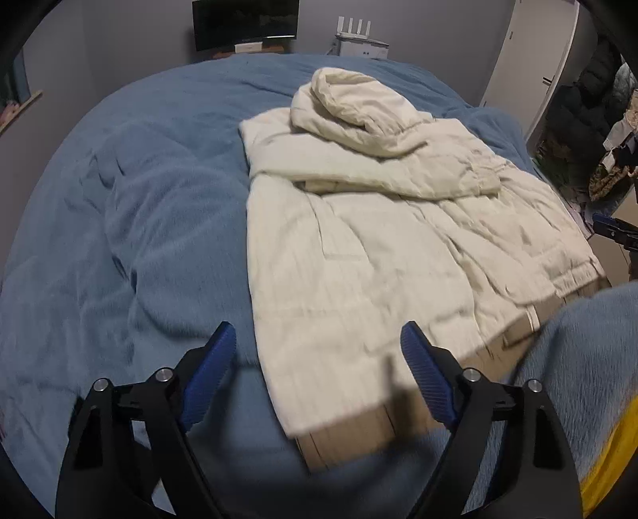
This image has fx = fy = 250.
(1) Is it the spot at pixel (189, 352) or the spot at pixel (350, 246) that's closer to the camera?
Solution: the spot at pixel (189, 352)
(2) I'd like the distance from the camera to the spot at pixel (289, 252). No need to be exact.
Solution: 7in
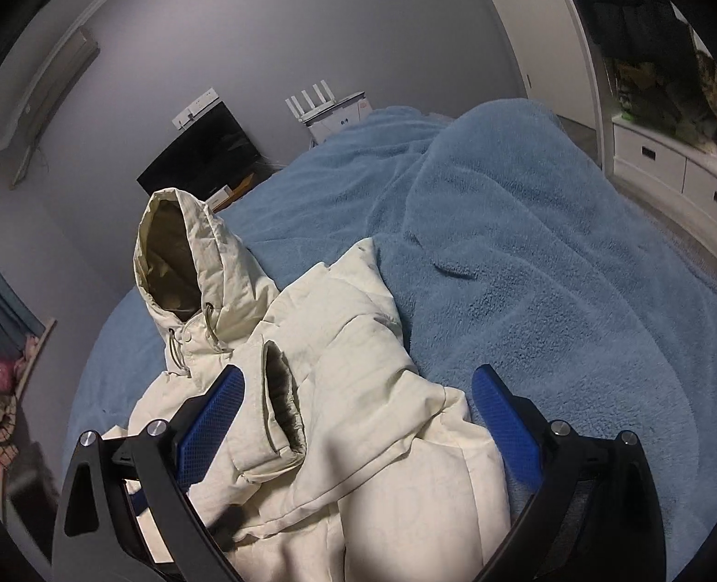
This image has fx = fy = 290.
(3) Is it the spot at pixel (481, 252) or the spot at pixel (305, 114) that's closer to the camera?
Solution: the spot at pixel (481, 252)
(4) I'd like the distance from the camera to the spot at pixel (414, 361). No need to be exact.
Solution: 8in
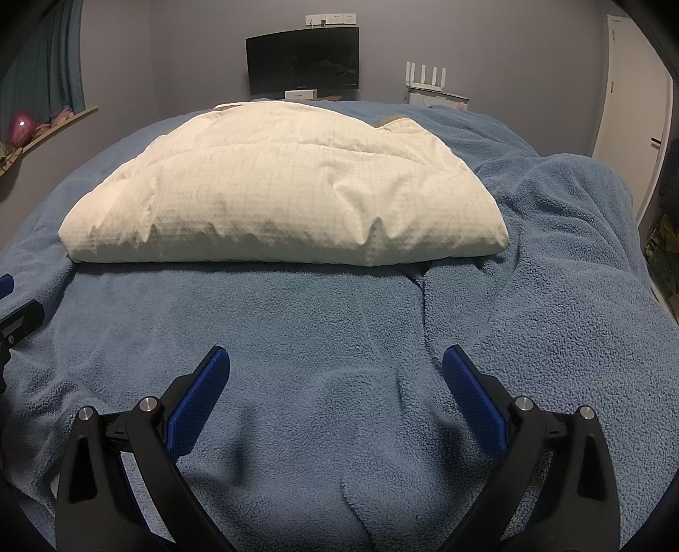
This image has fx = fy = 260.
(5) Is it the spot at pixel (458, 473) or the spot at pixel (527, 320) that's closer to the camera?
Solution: the spot at pixel (458, 473)
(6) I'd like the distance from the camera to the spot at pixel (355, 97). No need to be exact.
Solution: 53in
